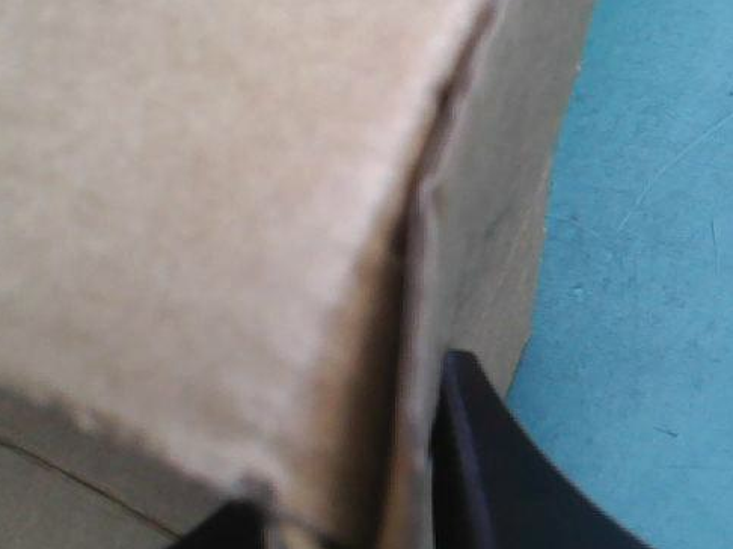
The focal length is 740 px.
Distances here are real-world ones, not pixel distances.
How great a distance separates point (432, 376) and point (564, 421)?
137mm

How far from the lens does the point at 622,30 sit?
26.9 cm

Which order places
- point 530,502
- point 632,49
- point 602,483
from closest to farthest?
point 530,502 < point 602,483 < point 632,49

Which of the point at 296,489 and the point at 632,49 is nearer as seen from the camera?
the point at 296,489

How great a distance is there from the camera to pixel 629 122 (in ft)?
0.838

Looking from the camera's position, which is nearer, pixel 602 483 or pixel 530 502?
pixel 530 502

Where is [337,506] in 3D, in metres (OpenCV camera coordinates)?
(-0.003, 0.023, 0.078)

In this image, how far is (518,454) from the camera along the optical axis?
8.9cm

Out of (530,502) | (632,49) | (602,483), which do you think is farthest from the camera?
(632,49)

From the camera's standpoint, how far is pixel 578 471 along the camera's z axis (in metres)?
0.220

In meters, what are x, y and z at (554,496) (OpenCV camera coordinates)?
(0.020, 0.023, 0.080)

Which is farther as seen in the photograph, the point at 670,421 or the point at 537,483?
the point at 670,421

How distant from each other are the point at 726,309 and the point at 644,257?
2.8cm

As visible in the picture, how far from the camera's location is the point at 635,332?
0.757ft

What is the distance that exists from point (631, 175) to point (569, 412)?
0.083 m

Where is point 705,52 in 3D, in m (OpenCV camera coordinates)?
(0.122, -0.080, 0.260)

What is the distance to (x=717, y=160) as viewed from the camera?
245 mm

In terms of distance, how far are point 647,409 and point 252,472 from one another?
0.560 ft

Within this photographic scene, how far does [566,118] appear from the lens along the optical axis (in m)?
0.260

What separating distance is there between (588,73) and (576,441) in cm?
13.1

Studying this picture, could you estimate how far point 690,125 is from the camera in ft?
0.825

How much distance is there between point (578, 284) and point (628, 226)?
26 mm

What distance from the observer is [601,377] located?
22.8 centimetres
